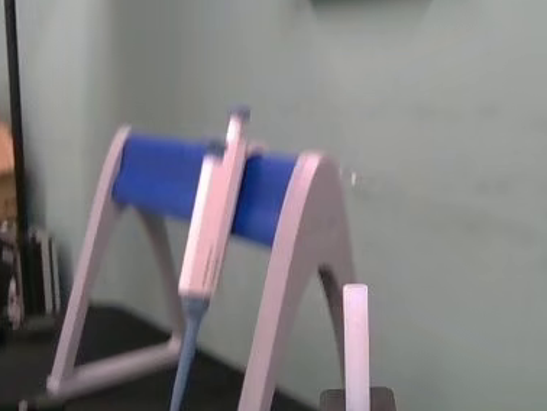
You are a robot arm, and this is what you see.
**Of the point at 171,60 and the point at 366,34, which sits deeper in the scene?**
the point at 171,60

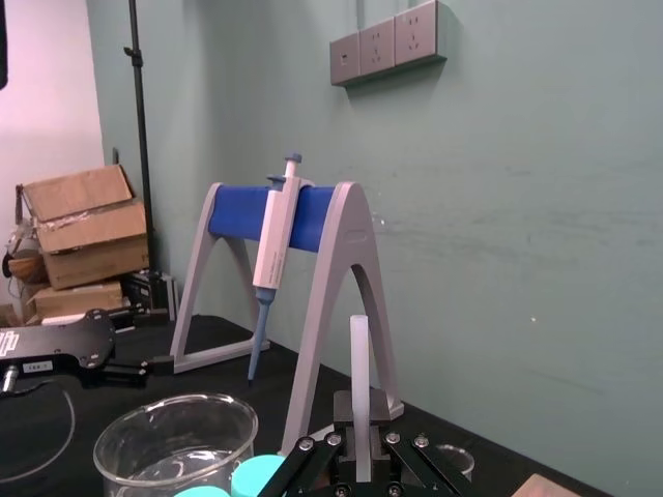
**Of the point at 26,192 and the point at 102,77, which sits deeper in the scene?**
the point at 102,77

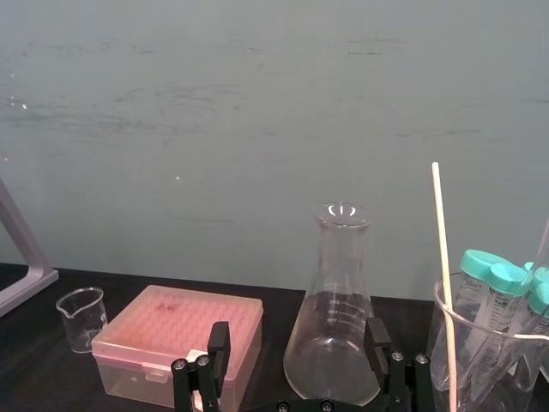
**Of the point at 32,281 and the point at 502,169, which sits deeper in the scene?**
the point at 502,169

